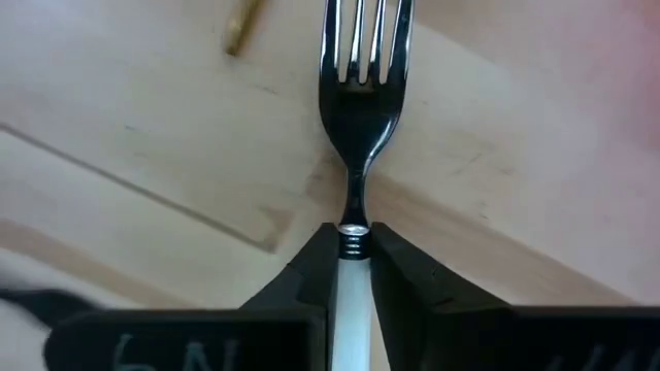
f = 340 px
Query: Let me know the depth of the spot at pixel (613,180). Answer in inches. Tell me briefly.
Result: I'd estimate 4.4 in.
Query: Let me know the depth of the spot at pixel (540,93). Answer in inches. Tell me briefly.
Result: 4.1 in, roughly.
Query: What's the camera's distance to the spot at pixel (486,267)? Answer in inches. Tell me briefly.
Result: I'd say 4.8 in.
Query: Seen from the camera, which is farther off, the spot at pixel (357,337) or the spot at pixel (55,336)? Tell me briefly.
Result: My answer is the spot at pixel (357,337).
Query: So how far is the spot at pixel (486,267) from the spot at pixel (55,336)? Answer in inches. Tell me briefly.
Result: 4.9 in
